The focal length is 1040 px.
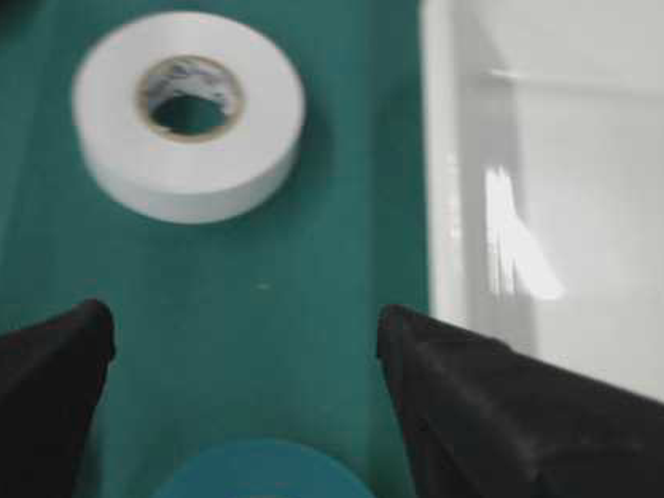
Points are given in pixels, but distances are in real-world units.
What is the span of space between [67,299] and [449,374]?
229 mm

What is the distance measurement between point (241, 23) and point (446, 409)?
296mm

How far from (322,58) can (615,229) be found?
122 millimetres

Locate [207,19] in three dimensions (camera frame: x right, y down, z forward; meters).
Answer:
(-0.044, -0.080, 0.364)

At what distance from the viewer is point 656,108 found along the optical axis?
393 millimetres

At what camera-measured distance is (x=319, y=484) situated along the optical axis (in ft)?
0.94

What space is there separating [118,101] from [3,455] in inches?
10.03

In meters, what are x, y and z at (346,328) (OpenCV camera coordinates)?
(0.005, 0.025, 0.331)

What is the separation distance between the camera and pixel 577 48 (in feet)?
1.27

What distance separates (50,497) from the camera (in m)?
0.12

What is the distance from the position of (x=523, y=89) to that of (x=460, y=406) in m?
0.29

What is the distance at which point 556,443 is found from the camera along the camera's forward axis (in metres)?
0.09

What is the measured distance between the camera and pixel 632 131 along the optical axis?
386 mm

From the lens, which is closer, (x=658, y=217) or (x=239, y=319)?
(x=239, y=319)

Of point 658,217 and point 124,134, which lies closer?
point 124,134

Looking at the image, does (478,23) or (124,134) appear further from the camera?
(478,23)

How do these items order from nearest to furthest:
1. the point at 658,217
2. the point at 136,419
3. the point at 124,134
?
the point at 136,419 → the point at 124,134 → the point at 658,217

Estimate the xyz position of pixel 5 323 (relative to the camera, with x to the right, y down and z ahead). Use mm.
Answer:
(-102, 23, 318)

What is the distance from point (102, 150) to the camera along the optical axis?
0.33 meters

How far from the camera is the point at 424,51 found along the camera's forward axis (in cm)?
34.3

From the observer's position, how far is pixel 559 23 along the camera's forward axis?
37.9cm

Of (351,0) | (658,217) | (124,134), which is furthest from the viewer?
(351,0)

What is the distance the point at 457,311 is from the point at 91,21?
0.609ft
